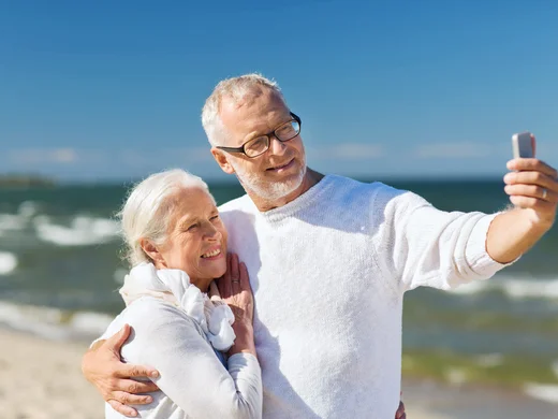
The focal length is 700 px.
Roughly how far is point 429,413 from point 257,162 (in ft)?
14.8

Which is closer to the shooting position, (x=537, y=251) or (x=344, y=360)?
(x=344, y=360)

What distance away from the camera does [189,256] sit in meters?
2.70

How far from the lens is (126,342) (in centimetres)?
247

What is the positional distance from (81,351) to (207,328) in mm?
7044

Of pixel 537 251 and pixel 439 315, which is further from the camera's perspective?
pixel 537 251

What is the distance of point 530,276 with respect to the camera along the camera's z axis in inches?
605

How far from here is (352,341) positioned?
2606 millimetres

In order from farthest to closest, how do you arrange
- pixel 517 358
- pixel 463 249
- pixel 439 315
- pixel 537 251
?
pixel 537 251, pixel 439 315, pixel 517 358, pixel 463 249

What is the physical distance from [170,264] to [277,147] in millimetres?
611

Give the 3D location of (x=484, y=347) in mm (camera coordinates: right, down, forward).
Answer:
(2648, 1777, 9039)

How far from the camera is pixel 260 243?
2.87 m

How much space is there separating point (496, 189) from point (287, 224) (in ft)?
209

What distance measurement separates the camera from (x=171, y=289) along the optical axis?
2546 millimetres

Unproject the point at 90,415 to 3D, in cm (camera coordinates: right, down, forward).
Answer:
(-173, 189, 650)

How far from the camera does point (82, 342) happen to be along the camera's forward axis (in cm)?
974

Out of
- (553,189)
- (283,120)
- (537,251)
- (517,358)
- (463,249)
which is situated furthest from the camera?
(537,251)

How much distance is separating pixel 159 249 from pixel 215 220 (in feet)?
0.82

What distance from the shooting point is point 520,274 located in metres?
15.6

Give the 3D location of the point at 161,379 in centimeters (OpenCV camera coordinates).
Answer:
(-39, 57, 235)

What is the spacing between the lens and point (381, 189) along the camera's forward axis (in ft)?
8.80

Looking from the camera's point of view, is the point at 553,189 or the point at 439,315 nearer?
the point at 553,189

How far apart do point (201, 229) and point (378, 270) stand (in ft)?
2.28
